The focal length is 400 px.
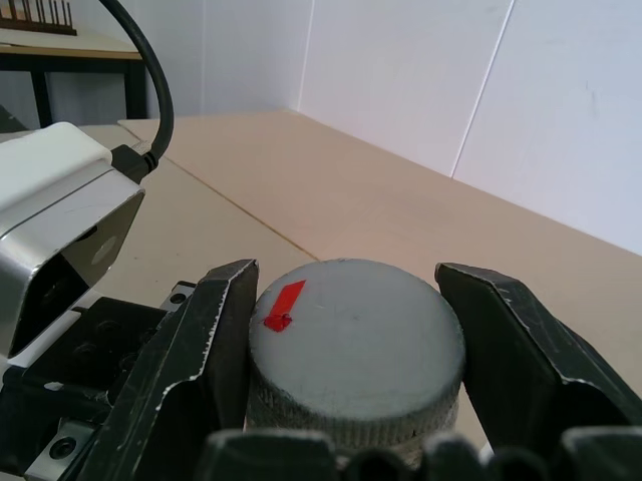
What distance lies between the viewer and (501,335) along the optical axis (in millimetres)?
71

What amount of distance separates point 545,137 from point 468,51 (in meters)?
0.177

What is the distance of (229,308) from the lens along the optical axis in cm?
7.5

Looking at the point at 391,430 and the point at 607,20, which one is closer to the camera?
the point at 391,430

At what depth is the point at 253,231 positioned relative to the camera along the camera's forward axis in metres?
0.422

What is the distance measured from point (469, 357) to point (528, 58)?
2.037ft

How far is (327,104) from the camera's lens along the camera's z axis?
815mm

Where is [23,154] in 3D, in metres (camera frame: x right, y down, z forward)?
(-0.068, -0.020, 0.092)

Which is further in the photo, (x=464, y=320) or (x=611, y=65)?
(x=611, y=65)

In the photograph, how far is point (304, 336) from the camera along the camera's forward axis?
0.081m

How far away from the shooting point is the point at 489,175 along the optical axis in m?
0.646

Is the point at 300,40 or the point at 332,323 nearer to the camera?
the point at 332,323

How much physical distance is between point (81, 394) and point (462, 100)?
666mm

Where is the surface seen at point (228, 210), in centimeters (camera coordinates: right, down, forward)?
(-9.8, -3.3, 45.0)

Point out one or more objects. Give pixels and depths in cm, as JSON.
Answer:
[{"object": "lid", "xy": [355, 336], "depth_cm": 8.1}]

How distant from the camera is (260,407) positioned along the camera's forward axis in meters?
0.078

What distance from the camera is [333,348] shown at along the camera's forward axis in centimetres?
7.9

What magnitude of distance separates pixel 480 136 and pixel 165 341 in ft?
2.191
